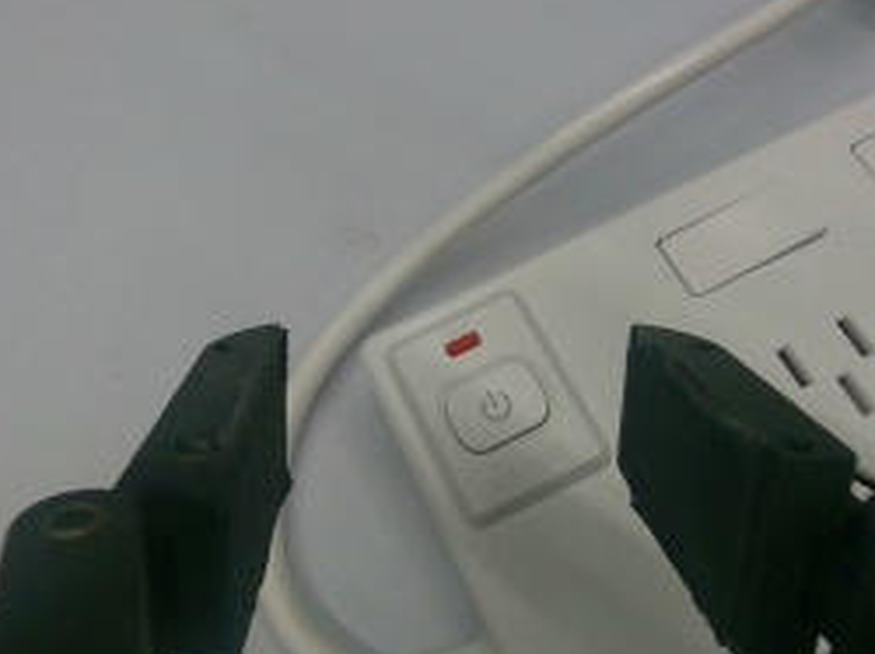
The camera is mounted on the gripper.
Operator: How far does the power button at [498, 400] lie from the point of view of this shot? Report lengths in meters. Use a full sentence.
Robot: Along the camera's viewing axis, the power button at [498, 400] is 0.140 m out.
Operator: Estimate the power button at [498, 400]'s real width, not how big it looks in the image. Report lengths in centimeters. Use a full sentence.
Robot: The physical width of the power button at [498, 400] comes out to 1.7 cm.
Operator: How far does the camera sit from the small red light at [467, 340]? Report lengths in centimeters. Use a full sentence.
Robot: Seen from the camera, the small red light at [467, 340] lies at a depth of 14.5 cm.
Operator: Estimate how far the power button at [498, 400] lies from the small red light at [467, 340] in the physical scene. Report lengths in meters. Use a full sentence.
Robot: The straight-line distance between the small red light at [467, 340] and the power button at [498, 400] is 0.013 m.
